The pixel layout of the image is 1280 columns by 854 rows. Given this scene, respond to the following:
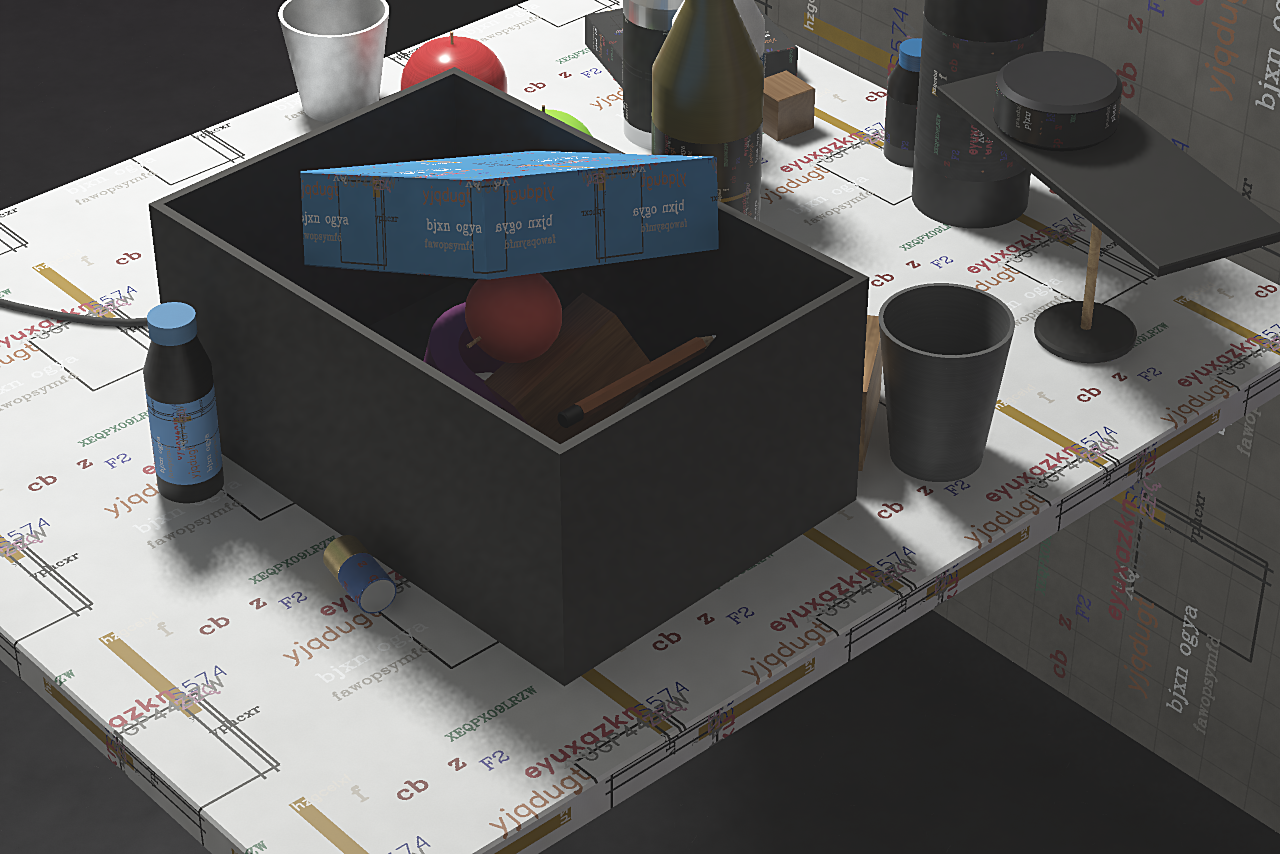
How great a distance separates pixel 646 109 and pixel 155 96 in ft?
4.916

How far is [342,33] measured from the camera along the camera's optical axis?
2.202 m

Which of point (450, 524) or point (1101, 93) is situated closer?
point (450, 524)

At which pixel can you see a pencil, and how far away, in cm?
[633,381], 168.8 cm

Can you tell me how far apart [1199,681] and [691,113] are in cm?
84.1

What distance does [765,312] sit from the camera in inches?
69.00

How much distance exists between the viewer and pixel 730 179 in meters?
1.869

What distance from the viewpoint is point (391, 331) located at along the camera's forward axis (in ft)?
6.331

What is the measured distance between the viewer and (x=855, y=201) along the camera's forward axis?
6.823 feet

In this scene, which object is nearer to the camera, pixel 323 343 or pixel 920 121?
pixel 323 343

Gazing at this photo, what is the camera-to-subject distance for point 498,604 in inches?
64.65

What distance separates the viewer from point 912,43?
2.091 m

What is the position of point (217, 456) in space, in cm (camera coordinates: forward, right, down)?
(176.9, -27.2, 1.9)

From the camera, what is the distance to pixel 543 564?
1587 millimetres

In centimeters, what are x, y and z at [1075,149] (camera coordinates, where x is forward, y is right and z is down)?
(184.7, 29.3, -18.6)

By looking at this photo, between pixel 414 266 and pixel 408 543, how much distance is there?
17.5 cm

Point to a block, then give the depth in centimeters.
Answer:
[570,371], 167.9 centimeters

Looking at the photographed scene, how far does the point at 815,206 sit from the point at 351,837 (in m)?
0.737

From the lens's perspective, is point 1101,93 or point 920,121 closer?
point 1101,93
